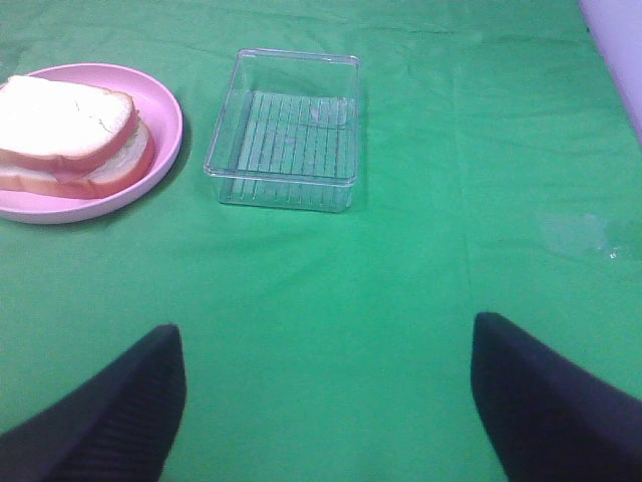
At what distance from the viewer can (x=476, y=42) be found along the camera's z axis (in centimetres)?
65.6

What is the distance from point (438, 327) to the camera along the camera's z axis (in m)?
0.391

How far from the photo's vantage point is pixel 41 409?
0.341m

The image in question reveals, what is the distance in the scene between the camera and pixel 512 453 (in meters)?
0.102

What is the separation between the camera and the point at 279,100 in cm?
56.3

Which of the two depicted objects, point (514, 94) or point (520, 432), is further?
point (514, 94)

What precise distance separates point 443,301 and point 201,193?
0.778 ft

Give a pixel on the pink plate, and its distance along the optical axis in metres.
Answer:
[170, 122], 0.503 metres

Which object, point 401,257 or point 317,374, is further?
point 401,257

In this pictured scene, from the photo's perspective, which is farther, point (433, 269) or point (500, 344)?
point (433, 269)

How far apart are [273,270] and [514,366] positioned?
328 mm

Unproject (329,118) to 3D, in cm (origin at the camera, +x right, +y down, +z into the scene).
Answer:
(1.0, -11.3, 54.5)

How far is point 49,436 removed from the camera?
73 millimetres

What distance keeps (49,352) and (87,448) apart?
338 mm

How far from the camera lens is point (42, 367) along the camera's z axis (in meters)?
0.358

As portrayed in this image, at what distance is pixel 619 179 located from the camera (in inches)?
20.02

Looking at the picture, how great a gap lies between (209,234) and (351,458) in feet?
0.701

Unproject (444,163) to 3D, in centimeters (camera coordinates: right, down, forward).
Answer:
(12.6, -6.1, 50.9)
